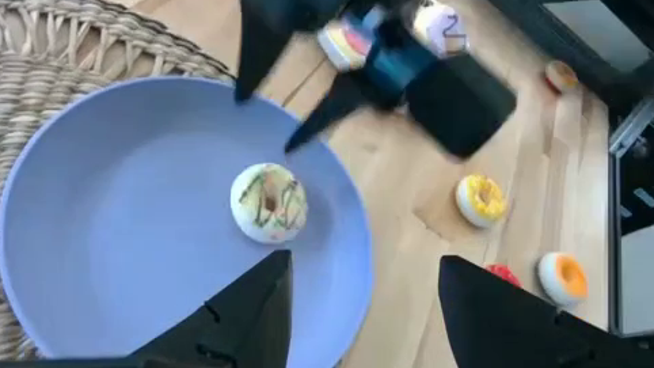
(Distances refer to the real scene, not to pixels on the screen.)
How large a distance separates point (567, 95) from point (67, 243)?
61.9 cm

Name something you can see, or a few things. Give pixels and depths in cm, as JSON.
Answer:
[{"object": "donut", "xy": [270, 203], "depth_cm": 26.8}]

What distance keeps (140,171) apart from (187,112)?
0.163 ft

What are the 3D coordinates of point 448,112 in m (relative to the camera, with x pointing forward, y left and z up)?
(0.183, -0.050, 0.030)

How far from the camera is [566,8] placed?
2.241 feet

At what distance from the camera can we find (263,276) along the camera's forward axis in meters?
0.088

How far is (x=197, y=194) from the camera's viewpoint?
267 mm

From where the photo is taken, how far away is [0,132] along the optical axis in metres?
0.236

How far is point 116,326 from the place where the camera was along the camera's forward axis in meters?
0.211

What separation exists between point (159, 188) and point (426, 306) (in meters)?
0.201

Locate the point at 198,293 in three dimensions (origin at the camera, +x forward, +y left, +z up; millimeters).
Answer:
(240, 70, -60)

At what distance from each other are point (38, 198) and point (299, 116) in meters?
0.190

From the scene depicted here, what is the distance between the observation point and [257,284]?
3.31 inches

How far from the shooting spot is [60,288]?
7.95 inches

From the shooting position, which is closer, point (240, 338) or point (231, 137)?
point (240, 338)

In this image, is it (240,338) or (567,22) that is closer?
(240,338)

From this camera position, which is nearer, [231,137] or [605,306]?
[231,137]

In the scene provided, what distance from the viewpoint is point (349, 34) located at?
1.238 feet
